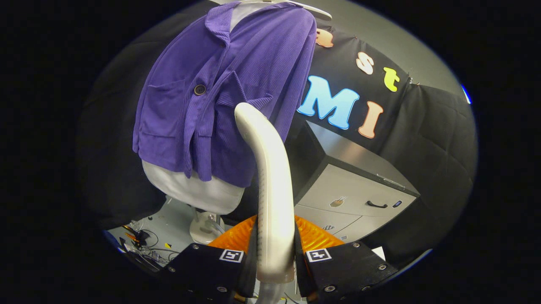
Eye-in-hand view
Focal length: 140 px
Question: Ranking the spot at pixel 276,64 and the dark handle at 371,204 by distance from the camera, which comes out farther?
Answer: The dark handle at 371,204.

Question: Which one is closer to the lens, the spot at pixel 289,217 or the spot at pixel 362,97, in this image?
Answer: The spot at pixel 289,217.

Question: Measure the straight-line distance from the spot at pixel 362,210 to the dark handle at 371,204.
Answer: ~3.7 cm.

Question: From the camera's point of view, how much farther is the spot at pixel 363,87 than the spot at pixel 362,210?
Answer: ~34.4 cm.

